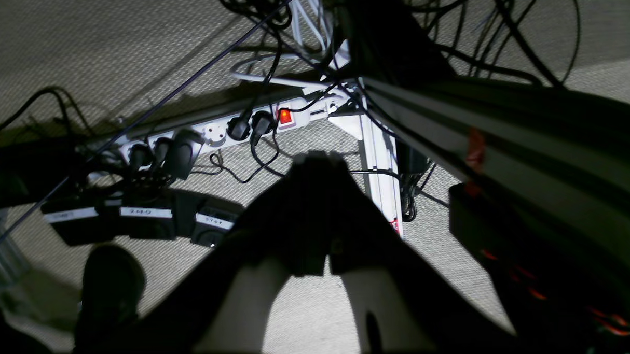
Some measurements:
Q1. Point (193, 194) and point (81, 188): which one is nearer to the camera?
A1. point (81, 188)

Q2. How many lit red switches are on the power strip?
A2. There is one lit red switch.

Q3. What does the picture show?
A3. A dim view of a carpeted floor with a white power strip, black plugs and adapters, tangled cables, and a dark gripper in front.

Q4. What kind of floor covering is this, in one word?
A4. Carpet

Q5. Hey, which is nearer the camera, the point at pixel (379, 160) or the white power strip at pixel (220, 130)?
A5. white power strip

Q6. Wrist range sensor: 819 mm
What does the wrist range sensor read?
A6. 819 mm

